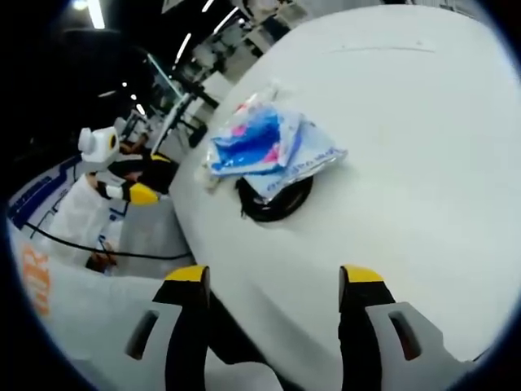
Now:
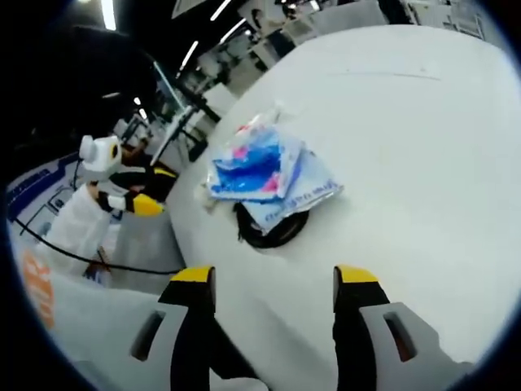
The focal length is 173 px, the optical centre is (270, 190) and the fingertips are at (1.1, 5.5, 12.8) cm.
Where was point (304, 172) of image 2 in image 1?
[304, 142]
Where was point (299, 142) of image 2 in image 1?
[298, 115]
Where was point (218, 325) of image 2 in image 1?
[223, 307]
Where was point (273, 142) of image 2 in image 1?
[271, 115]
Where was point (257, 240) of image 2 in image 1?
[260, 214]
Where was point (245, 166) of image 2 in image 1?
[244, 140]
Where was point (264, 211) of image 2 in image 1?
[265, 181]
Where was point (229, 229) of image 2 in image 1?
[232, 207]
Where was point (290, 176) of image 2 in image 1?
[291, 146]
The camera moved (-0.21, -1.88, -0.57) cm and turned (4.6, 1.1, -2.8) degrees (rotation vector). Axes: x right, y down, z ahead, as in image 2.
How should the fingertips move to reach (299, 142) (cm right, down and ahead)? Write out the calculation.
Same point in image 1: (298, 115)
Lens distortion: too large to triangulate
Estimated depth ≈ 25.8 cm
Right of the camera ≈ 4.5 cm
Down from the camera ≈ -7.3 cm
From the fingertips = (right, down, depth) - fingertips = (4.5, -7.3, 25.8) - (1.1, 5.5, 12.8) = (3.4, -12.8, 13.0) cm
If I closed now, would that point be between the fingertips? no
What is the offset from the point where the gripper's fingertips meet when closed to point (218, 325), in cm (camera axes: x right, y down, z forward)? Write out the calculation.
Same point in image 1: (223, 307)
Lens distortion: too large to triangulate
Estimated depth ≈ 19.4 cm
Right of the camera ≈ -7.9 cm
Down from the camera ≈ 20.7 cm
From the fingertips = (right, down, depth) - fingertips = (-7.9, 20.7, 19.4) - (1.1, 5.5, 12.8) = (-9.0, 15.2, 6.6) cm
If I closed now, would that point be between the fingertips? no
